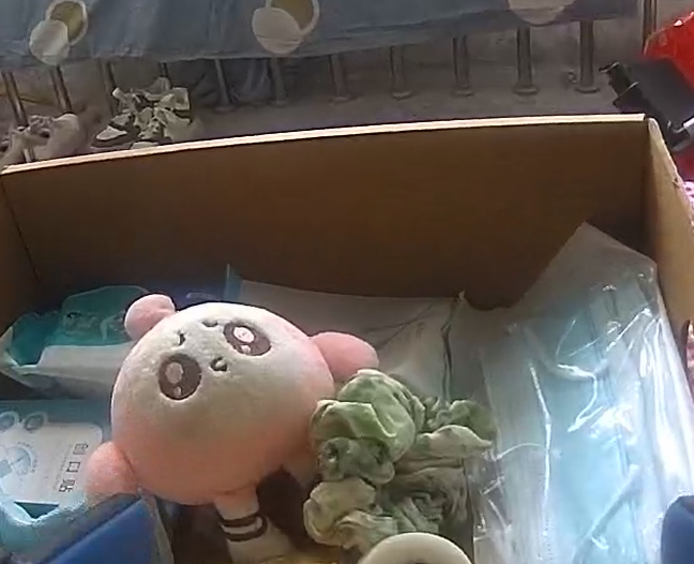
> Tell me the distance from the camera to point [178, 187]. Use a full sentence.
The distance from the camera to point [178, 187] is 451 mm.
> Depth reading at point [493, 227]? Use a full sentence.
Measured from the camera, point [493, 227] is 439 mm away.
> Is point [562, 270] less than 170 mm from the camera? Write 1 for yes and 0 for no.
0
> how far past point [515, 294] is point [678, 99], depth-wise
Use a full sentence.
The front-to-back separation from point [515, 294] back to point [678, 99] is 594 mm.
> Estimate how far from the lens point [319, 518] is. Use a full sentence.
The camera sees point [319, 518] at a depth of 301 mm.
> Could you estimate how far point [196, 266] is from the camera? Use a full sentence.
From the viewpoint of this photo, point [196, 266] is 475 mm away.
